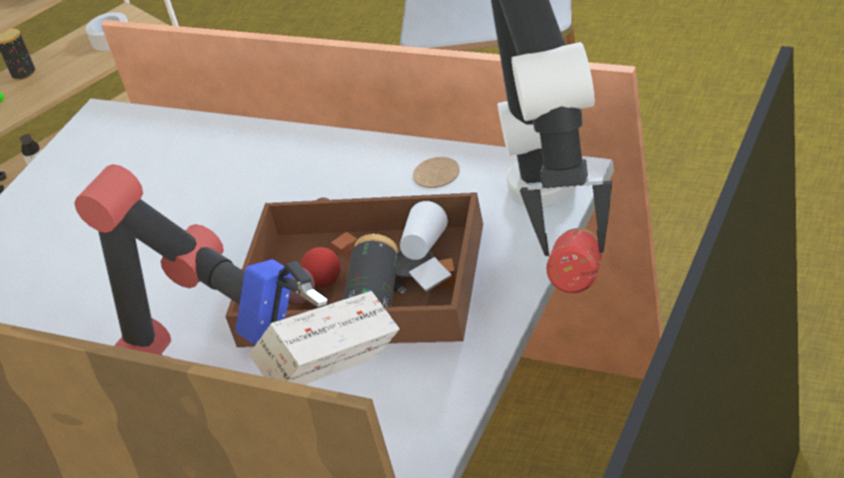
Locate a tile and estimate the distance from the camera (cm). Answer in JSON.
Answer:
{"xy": [430, 274], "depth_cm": 244.0}

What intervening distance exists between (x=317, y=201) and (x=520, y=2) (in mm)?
630

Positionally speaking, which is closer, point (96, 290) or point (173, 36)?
point (96, 290)

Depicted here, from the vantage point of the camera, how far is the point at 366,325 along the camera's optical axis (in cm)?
208.9

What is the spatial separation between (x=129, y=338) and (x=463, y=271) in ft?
1.83

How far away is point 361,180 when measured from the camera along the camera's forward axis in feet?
9.01

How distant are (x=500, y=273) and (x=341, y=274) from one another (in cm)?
28.8

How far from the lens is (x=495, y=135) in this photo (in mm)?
2909

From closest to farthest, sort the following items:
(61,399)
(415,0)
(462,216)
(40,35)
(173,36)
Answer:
(61,399) < (462,216) < (173,36) < (415,0) < (40,35)

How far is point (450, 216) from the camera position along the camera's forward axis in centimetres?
256.8

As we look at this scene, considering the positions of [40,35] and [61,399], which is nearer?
[61,399]

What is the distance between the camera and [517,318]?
2.38 m

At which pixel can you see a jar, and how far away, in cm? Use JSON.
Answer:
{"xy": [372, 268], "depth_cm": 240.0}

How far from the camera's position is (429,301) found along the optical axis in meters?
2.44

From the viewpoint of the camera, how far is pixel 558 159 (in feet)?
6.95

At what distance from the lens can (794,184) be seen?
252.5 cm

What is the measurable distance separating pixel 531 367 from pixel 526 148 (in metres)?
0.92

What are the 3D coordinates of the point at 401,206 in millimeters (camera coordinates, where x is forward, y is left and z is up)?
(2569, 37, 59)

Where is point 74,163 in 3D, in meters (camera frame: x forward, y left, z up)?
(2.972, 0.729, 0.157)
